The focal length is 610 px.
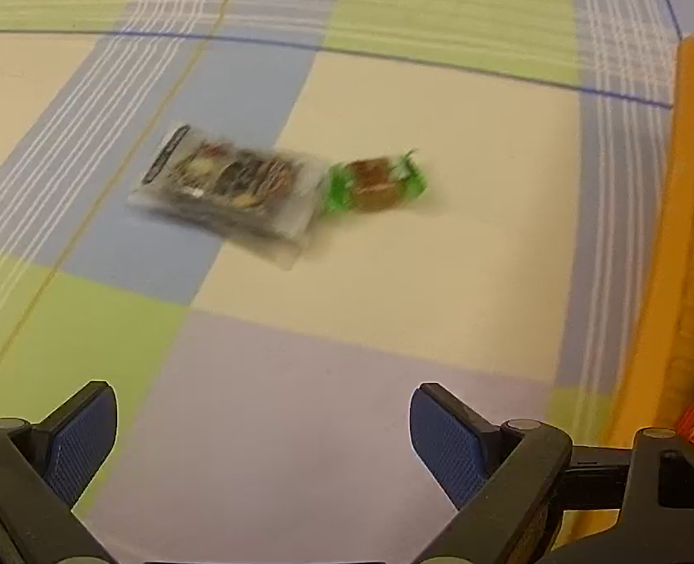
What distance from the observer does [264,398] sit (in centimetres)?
22.6

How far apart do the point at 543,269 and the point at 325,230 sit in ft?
0.31

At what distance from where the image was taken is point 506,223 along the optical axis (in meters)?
0.27

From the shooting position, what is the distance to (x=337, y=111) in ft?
1.01

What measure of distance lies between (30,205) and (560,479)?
284 millimetres

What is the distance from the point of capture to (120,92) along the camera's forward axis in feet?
1.08

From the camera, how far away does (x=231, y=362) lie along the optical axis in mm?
235

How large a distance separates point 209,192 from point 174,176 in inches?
0.81

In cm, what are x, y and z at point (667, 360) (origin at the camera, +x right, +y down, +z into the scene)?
(9.0, 2.2, 15.7)

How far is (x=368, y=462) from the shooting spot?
0.21 metres

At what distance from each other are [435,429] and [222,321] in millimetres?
140

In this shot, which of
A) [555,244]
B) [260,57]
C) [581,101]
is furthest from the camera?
[260,57]

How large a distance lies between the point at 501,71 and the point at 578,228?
0.11 m

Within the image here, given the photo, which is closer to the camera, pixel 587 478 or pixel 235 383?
pixel 587 478

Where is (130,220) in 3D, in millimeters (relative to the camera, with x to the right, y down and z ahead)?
(-100, -28, 276)

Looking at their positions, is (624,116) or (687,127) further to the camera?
(624,116)

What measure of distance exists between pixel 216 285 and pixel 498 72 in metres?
0.19

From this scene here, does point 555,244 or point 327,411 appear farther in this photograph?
point 555,244

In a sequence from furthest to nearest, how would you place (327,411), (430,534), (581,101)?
(581,101) > (327,411) > (430,534)

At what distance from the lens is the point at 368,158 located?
0.896 feet

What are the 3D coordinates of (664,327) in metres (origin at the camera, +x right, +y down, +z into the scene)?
(0.092, 0.014, 0.162)

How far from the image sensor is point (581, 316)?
24.0cm

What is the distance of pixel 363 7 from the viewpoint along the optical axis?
0.36m
